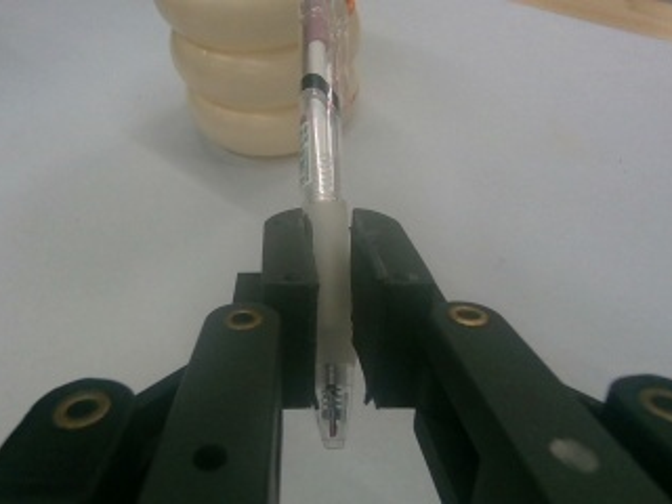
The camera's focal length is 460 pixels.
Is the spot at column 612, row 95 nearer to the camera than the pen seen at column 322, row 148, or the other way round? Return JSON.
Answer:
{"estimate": "pen seen at column 322, row 148"}
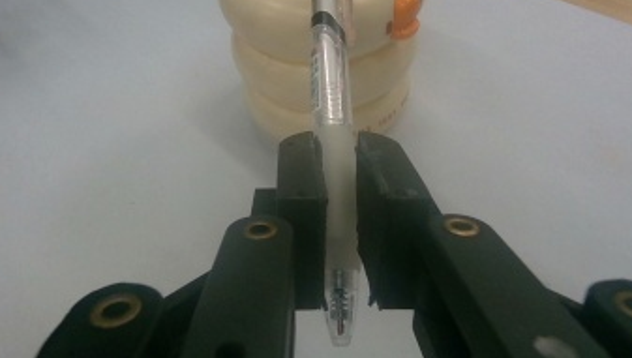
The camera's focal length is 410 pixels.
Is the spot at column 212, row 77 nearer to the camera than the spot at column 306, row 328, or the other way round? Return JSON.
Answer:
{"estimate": "spot at column 306, row 328"}
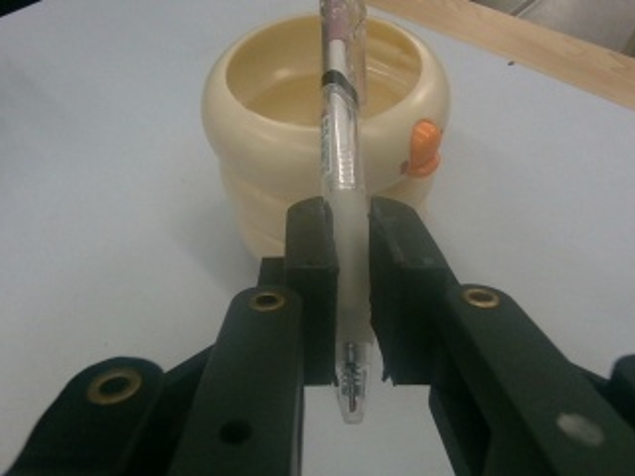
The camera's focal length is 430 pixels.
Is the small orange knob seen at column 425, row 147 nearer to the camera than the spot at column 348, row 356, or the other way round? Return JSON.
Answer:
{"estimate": "spot at column 348, row 356"}
